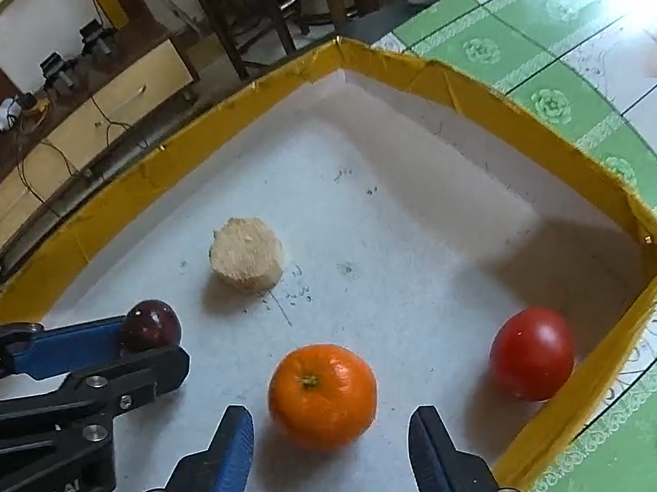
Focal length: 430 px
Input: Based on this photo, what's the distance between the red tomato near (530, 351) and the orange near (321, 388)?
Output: 6.7 centimeters
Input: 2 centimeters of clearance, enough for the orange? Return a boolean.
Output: false
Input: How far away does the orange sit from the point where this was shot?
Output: 13.1 centimeters
